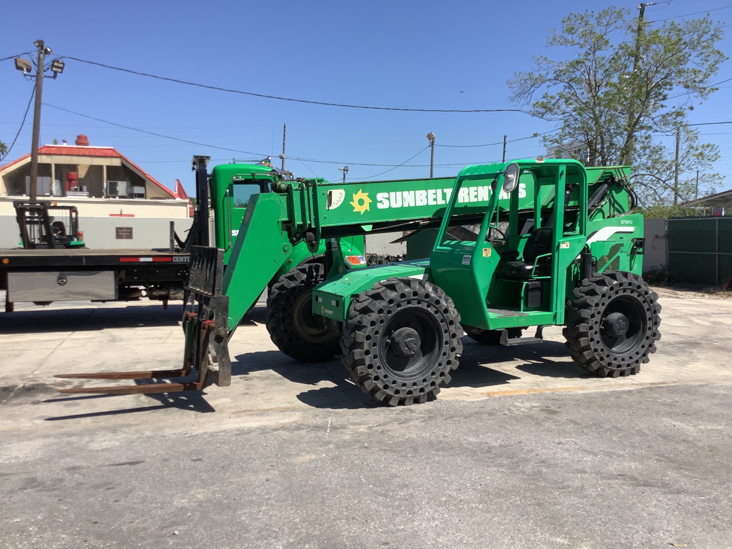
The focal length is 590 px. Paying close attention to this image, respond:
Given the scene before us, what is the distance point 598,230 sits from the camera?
7699 mm

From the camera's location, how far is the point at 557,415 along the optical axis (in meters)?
5.96

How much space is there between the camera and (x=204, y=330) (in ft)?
20.0

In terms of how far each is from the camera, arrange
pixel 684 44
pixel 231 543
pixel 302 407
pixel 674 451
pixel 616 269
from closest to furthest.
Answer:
1. pixel 231 543
2. pixel 674 451
3. pixel 302 407
4. pixel 616 269
5. pixel 684 44

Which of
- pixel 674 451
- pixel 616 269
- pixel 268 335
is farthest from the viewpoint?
pixel 268 335

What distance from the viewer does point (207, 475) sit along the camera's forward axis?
14.9 feet

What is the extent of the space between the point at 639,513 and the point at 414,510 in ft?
4.90

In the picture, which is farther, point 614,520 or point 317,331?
point 317,331

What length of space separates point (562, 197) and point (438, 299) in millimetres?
2134

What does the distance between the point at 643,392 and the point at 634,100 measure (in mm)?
17447

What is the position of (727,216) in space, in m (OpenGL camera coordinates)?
(10.95, 1.75, -17.95)

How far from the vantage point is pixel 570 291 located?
746 centimetres

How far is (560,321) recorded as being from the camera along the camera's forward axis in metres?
7.21

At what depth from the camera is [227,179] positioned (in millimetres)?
11078

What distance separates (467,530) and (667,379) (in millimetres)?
4862

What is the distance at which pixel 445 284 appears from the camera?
7.02 m

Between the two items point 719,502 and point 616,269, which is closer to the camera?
point 719,502

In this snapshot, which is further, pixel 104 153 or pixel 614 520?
pixel 104 153

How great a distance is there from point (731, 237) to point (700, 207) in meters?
11.3

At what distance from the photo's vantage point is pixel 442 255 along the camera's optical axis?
7.04 meters

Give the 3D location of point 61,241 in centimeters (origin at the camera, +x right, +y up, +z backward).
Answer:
(-724, 77, -1408)

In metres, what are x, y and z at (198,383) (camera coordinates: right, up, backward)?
(-1.72, -1.12, -6.07)

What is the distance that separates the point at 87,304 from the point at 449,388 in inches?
455
